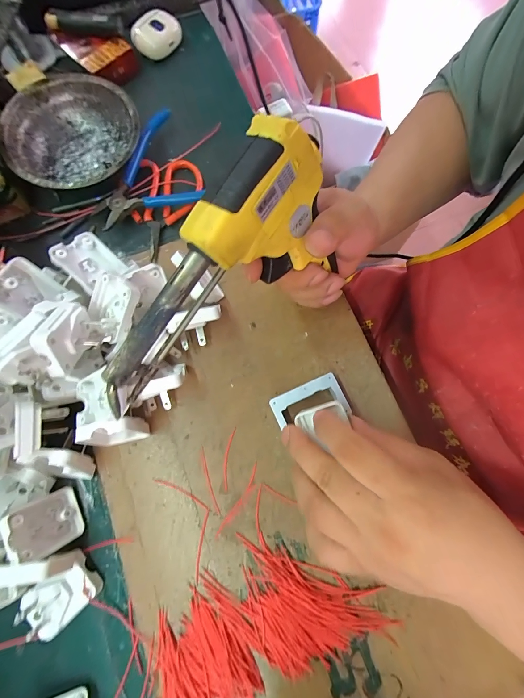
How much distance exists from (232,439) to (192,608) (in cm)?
12.7

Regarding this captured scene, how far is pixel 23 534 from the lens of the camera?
0.224 meters

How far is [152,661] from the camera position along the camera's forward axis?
22.6 cm

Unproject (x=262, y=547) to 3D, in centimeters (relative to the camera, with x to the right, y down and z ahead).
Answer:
(0.1, 15.9, 24.2)

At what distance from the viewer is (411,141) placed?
0.906ft

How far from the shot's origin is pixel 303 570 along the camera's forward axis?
23.8 cm

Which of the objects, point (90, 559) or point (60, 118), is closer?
point (90, 559)

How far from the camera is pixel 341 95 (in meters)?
0.740

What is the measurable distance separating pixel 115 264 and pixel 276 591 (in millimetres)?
296

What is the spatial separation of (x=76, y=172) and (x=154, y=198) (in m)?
0.087

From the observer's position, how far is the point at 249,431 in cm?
26.6

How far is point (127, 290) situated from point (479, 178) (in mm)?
353

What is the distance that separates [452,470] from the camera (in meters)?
0.184

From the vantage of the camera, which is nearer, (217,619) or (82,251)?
(217,619)

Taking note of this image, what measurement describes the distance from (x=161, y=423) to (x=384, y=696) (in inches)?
10.38

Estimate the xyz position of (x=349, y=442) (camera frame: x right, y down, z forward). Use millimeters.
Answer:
(54, 57, 182)

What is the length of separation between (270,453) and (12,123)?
401 millimetres

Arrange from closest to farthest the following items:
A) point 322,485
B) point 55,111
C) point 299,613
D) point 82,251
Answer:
point 322,485, point 299,613, point 82,251, point 55,111

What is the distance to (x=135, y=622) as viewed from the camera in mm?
234

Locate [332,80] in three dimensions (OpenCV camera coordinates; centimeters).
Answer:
(17.3, -65.7, 73.1)

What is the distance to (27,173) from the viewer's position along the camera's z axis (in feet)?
0.944

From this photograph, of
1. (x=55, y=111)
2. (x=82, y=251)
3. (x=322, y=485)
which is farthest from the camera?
(x=55, y=111)
